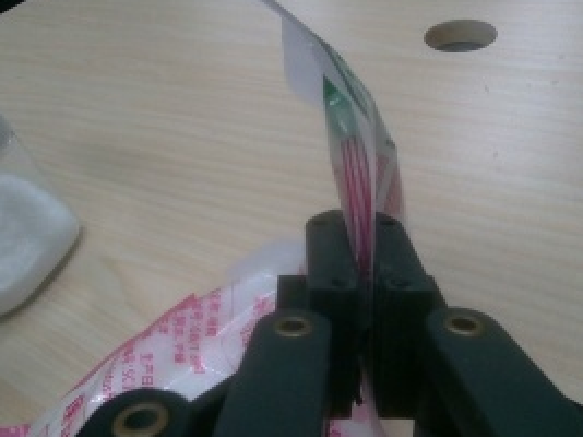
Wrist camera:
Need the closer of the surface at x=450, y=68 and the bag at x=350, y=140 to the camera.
The bag at x=350, y=140.
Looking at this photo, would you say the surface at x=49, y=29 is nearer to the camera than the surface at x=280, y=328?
No.
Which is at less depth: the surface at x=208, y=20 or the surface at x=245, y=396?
The surface at x=245, y=396.
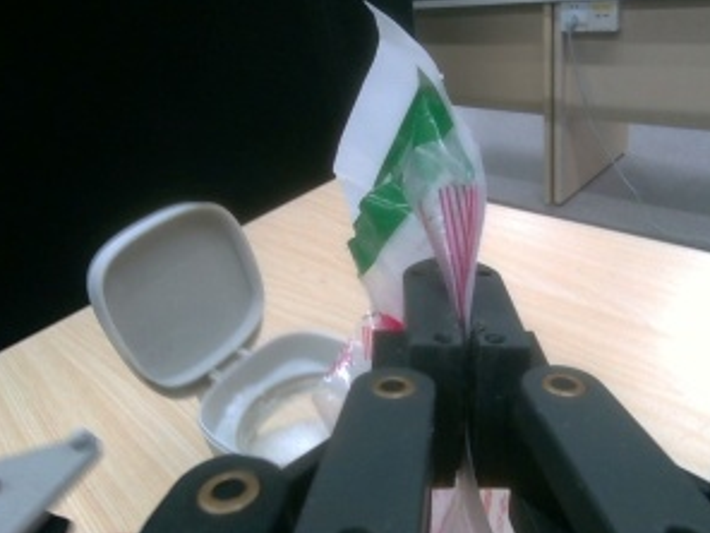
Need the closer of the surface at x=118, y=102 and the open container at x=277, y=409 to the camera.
The open container at x=277, y=409.
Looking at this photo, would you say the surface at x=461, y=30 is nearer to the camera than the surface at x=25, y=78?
No.
